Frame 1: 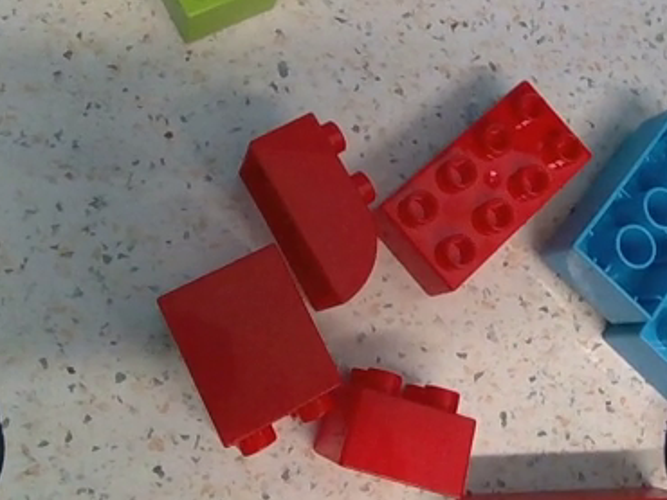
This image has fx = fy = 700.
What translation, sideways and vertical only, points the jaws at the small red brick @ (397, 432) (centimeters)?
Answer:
right 1.5 centimeters; down 6.1 centimeters
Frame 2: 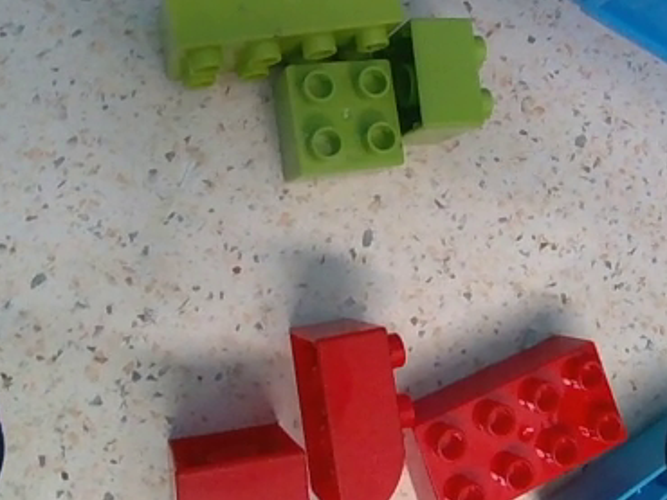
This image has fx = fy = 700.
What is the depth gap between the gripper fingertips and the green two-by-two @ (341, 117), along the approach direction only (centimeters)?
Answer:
11.7 centimeters
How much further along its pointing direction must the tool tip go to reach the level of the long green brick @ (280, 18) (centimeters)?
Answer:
11.5 centimeters
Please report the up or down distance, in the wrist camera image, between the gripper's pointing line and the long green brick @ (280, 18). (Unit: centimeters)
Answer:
up 2.4 centimeters
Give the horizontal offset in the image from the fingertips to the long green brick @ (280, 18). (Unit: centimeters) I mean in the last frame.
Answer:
left 1.5 centimeters
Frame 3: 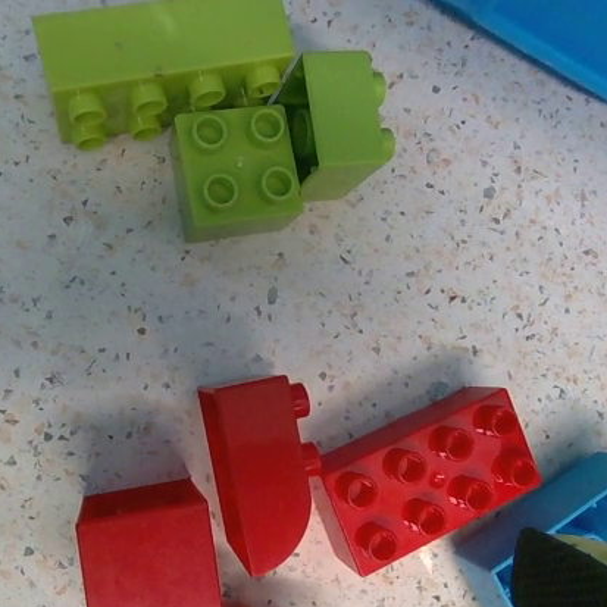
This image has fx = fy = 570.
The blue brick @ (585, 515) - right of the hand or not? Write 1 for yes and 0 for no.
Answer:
1
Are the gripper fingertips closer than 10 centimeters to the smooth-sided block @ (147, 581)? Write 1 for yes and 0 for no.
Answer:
1
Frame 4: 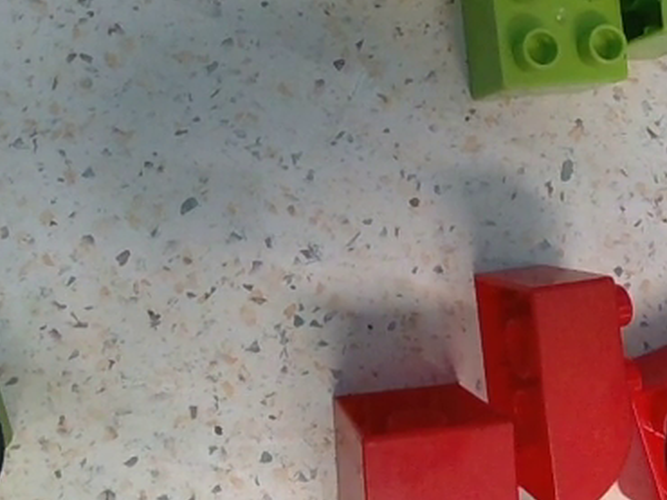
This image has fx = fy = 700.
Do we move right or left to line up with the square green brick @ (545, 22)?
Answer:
right
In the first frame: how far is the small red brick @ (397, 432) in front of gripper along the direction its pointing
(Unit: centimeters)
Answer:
5.4 centimeters
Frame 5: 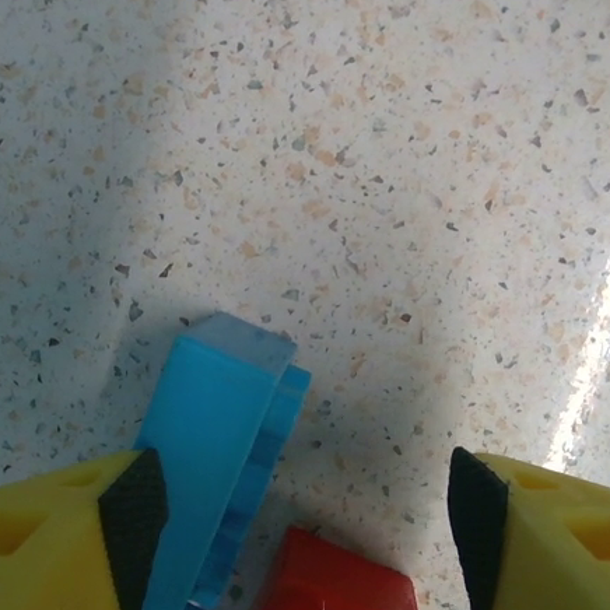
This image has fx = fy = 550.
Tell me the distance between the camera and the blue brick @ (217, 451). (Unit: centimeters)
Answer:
9.3 centimeters
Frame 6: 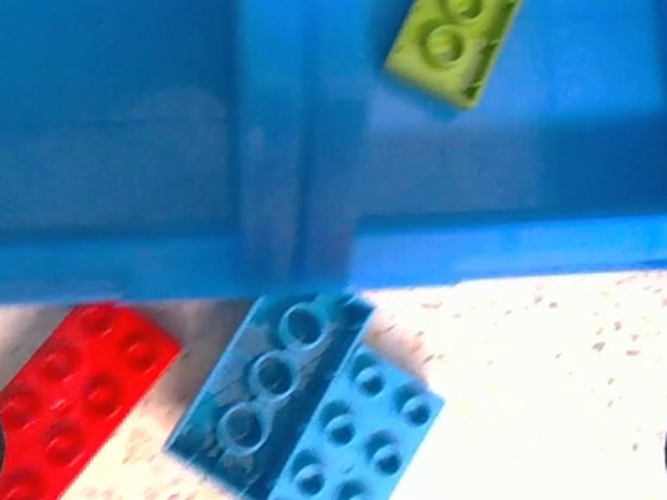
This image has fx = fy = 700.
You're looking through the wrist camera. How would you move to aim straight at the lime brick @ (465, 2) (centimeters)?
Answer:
right 4.3 centimeters; up 1.6 centimeters
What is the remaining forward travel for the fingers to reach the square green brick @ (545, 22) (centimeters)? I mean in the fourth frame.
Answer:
9.0 centimeters
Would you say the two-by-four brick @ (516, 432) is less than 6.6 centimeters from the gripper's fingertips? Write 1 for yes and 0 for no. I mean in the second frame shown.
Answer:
0
